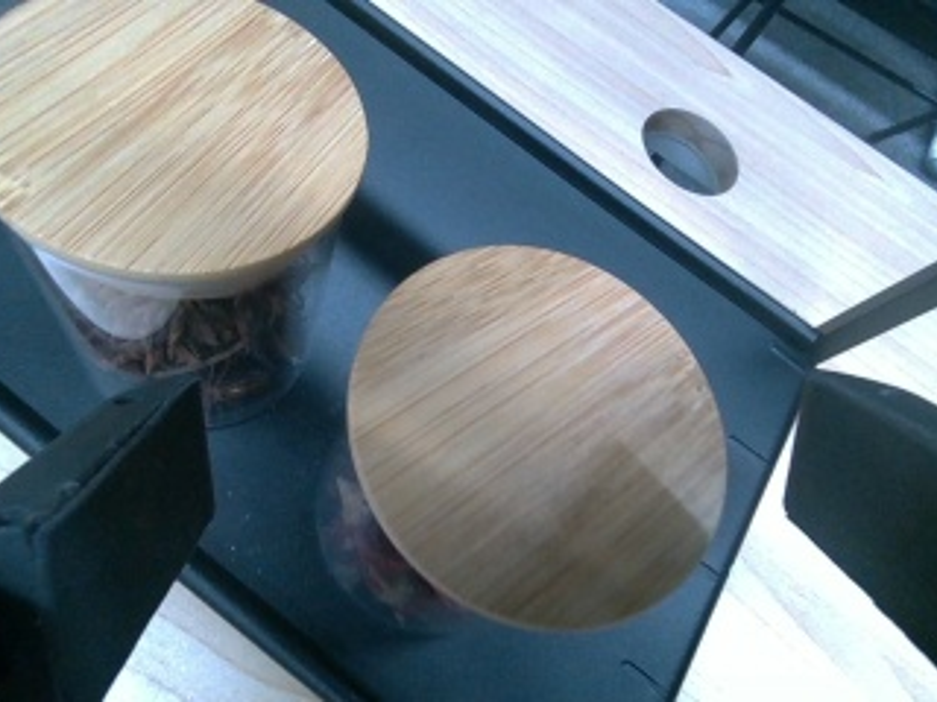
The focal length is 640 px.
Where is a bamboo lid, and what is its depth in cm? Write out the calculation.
Position in the image: (537, 431)
Edge pixels: (445, 257), (625, 616)
Size in pixels = sqrt((625 - 445)^2 + (616 - 257)^2) = 402 px
True size ≈ 6.6 cm
Distance from the camera = focal length * true size / size in pixels = 640 * 6.6 / 402 = 10.5 cm
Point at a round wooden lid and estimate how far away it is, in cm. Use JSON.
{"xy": [162, 121], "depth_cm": 11.0}
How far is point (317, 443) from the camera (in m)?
0.18
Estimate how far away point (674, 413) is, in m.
0.11
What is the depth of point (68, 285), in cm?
11.1
